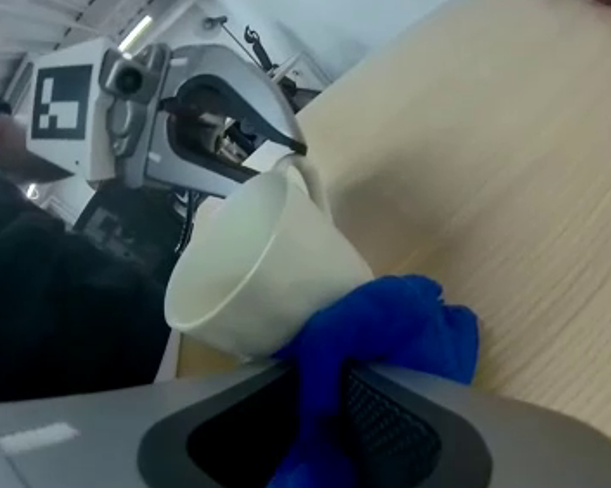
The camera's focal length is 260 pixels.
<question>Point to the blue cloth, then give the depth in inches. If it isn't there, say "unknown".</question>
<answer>x=369, y=336, 4.0 in</answer>
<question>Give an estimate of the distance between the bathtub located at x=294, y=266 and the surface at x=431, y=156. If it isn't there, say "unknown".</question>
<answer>unknown</answer>
